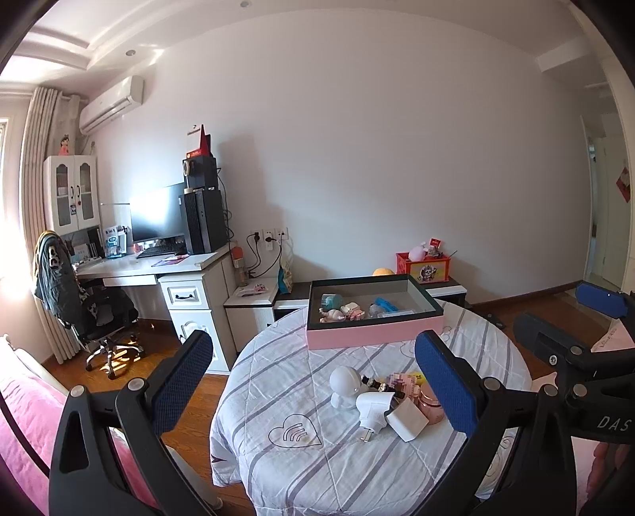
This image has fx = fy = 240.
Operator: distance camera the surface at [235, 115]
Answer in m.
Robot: Around 1.45 meters.
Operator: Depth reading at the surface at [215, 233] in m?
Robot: Approximately 1.42 meters.
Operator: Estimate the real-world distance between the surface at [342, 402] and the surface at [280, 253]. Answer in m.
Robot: My estimate is 1.40 meters.
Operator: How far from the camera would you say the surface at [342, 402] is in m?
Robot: Roughly 0.31 meters from the viewpoint.
